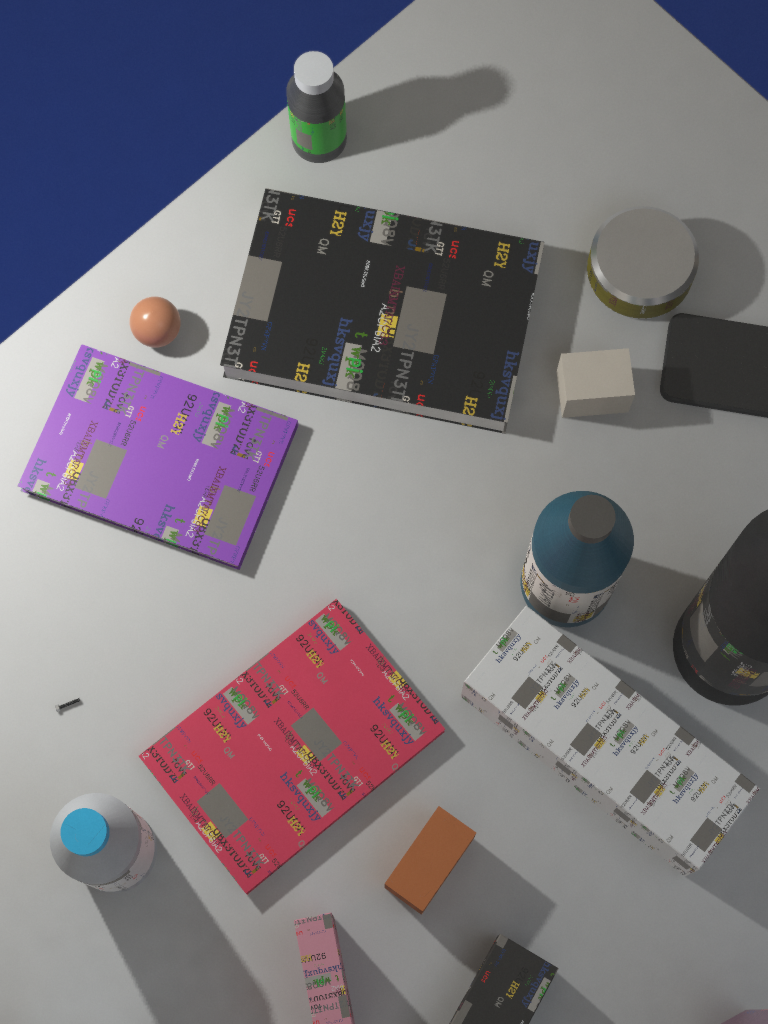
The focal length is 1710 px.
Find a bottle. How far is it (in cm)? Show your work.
Location: (576, 558)
Endpoints: (532, 537), (618, 580)
Size in pixels = √((618 - 532)² + (580 - 537)²) = 96 px
Physical size ≈ 6.6 cm
Distance from the camera = focal length · physical size / size in pixels = 1710 · 6.6 / 96 = 117.6 cm
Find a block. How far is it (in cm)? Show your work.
Location: (595, 383)
Endpoints: (558, 386), (632, 380)
Size in pixels = √((632 - 558)² + (386 - 380)²) = 74 px
Physical size ≈ 5.6 cm
Distance from the camera = focal length · physical size / size in pixels = 1710 · 5.6 / 74 = 129.4 cm
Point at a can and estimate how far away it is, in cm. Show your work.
Location: (642, 262)
Endpoints: (629, 316), (656, 208)
Size in pixels = √((656 - 629)² + (316 - 208)²) = 111 px
Physical size ≈ 8.8 cm
Distance from the camera = focal length · physical size / size in pixels = 1710 · 8.8 / 111 = 135.6 cm
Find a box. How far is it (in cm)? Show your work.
Location: (608, 742)
Endpoints: (492, 648), (725, 834)
Size in pixels = √((725 - 492)² + (834 - 648)²) = 298 px
Physical size ≈ 20.7 cm
Distance from the camera = focal length · physical size / size in pixels = 1710 · 20.7 / 298 = 118.8 cm
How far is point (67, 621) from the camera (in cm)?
129.1
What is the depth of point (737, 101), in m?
1.41
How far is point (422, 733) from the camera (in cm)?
125.3
